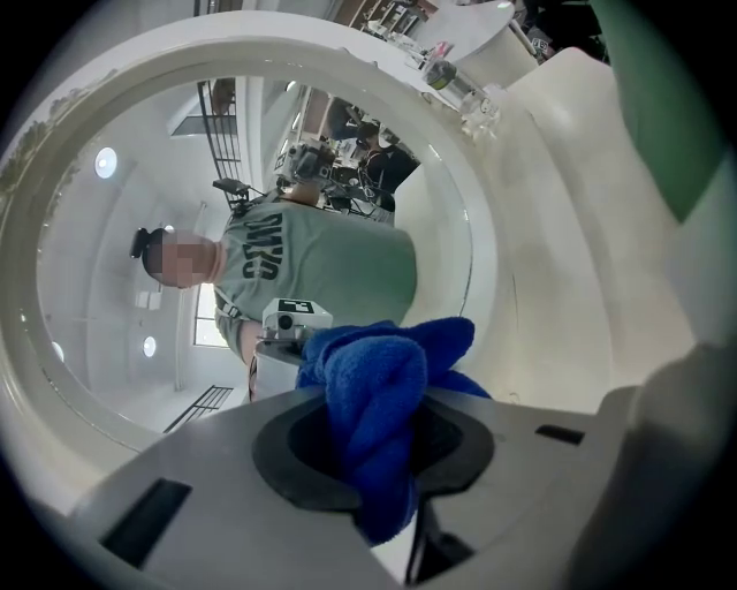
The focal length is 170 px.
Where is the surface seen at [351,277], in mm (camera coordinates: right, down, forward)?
(-50, -53, 524)

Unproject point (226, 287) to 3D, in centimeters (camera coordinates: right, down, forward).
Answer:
(-45.9, -2.3, 47.3)

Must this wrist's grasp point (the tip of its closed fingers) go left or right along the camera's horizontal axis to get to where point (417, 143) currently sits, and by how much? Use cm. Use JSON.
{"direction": "right", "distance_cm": 6.7}

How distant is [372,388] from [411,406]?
21 millimetres

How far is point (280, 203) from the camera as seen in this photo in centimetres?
54.5

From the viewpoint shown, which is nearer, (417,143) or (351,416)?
(351,416)

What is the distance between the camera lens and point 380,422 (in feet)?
0.216

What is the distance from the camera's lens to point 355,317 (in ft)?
1.832

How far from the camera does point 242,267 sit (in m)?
0.470

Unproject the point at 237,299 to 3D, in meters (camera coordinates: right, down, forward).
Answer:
(-0.401, 0.014, 0.464)

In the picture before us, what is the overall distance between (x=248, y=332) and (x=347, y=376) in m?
0.516

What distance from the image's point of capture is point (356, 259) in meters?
0.528

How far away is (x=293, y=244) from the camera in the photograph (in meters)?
0.481

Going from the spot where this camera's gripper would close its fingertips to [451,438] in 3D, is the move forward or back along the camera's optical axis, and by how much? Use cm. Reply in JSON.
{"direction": "back", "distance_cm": 5.6}

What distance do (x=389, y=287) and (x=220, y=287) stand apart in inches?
22.40

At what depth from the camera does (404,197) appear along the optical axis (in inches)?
26.65

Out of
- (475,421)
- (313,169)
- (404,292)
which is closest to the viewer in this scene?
(475,421)

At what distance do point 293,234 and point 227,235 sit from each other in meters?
0.275

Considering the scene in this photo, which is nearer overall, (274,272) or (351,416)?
(351,416)

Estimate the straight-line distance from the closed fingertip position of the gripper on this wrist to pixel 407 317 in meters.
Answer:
0.522

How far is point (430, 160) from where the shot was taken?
217 mm

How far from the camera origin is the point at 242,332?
45.1 centimetres

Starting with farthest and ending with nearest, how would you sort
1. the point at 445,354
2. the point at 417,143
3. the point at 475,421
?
the point at 417,143, the point at 445,354, the point at 475,421

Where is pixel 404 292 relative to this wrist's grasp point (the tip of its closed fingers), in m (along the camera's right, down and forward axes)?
(0.115, -0.061, 0.469)

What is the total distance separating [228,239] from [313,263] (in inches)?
13.54

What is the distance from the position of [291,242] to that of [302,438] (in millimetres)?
515

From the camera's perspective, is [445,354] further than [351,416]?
Yes
